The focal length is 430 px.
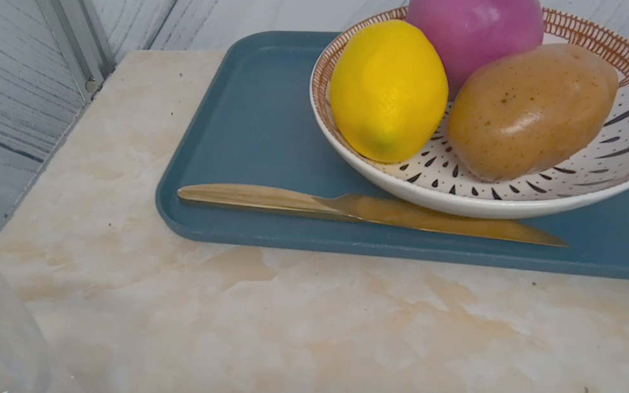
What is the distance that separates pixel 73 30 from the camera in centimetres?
38.5

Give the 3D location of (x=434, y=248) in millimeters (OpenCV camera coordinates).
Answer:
(63, 27, 226)

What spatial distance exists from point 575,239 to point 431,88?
0.342ft

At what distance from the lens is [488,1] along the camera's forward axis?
0.237m

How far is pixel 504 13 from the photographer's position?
238 millimetres

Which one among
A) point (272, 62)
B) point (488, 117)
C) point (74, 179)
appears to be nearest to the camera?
point (488, 117)

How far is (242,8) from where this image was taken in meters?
0.396

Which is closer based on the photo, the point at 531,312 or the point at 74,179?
the point at 531,312

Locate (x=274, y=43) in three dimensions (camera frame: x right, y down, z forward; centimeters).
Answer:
(-3.5, -12.1, 40.6)

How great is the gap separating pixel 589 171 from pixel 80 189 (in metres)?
0.297

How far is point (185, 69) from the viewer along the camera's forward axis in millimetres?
391

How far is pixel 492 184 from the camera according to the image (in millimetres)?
241

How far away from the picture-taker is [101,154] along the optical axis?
0.998 ft

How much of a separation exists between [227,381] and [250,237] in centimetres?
7.4

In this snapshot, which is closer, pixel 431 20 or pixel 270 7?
pixel 431 20

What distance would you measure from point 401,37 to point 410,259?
100 millimetres

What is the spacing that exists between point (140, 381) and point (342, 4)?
32.5cm

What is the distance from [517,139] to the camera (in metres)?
0.210

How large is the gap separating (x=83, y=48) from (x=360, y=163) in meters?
0.300

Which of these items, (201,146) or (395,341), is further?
(201,146)

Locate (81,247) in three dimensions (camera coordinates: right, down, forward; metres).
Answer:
(-0.131, 0.028, 0.236)

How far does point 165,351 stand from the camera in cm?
18.9

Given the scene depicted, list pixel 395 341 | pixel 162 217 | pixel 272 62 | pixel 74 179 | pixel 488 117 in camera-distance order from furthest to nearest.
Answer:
pixel 272 62 → pixel 74 179 → pixel 162 217 → pixel 488 117 → pixel 395 341
